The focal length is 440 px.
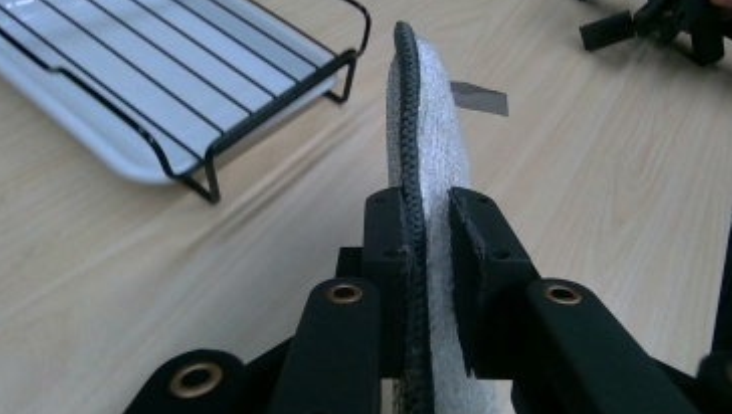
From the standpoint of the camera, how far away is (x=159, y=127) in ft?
0.760

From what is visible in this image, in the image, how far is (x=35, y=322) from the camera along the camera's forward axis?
0.180m

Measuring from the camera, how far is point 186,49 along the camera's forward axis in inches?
10.80

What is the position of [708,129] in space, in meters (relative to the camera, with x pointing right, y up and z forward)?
(0.288, 0.065, 0.348)

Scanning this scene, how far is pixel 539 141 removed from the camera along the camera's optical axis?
0.300 m

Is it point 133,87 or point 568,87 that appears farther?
point 568,87

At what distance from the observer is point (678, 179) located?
0.304 m

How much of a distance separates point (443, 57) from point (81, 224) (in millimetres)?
262

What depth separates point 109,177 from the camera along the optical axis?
0.729 ft

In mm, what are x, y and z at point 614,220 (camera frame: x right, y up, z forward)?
(159, -8, 270)

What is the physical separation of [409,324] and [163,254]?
15.5cm

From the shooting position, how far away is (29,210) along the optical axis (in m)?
0.206

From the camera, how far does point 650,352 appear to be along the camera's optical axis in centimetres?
22.2

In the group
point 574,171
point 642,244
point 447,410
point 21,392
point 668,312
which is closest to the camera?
point 447,410

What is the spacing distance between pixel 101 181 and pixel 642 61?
1.452 ft

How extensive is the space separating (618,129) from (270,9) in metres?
0.281

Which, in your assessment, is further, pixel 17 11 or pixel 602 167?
pixel 602 167
